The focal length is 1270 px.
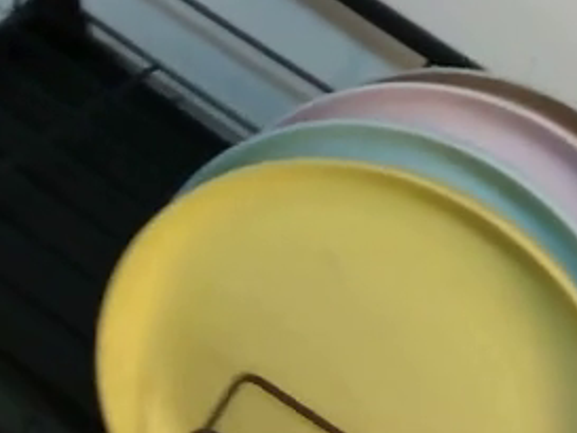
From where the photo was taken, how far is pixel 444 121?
1.365 feet

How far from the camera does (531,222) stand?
0.386 m

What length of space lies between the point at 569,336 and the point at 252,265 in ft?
0.340

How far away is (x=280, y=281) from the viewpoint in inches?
16.36

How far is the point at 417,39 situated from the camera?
0.582m

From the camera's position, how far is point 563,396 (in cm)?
39.5

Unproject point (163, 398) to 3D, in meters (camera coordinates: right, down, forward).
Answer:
(-0.042, 0.062, 0.442)

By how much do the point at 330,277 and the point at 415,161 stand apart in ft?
0.157

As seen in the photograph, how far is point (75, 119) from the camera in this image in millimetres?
595

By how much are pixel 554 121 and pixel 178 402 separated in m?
0.159

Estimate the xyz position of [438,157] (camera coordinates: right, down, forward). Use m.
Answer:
(0.046, -0.018, 0.392)

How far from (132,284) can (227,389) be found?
0.047 metres

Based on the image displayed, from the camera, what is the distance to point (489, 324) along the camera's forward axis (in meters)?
0.394

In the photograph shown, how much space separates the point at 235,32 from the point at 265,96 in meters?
0.037

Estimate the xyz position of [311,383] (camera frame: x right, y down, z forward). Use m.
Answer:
(0.008, 0.054, 0.421)

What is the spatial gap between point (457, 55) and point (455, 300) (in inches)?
8.36

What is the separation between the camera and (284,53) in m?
0.630

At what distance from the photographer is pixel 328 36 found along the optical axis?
2.015 feet
